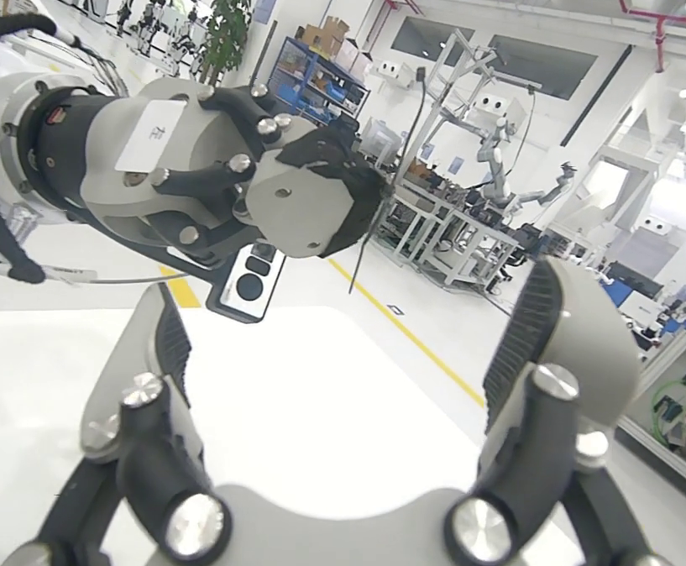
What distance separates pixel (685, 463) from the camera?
2560 mm
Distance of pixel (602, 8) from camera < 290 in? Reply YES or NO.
YES
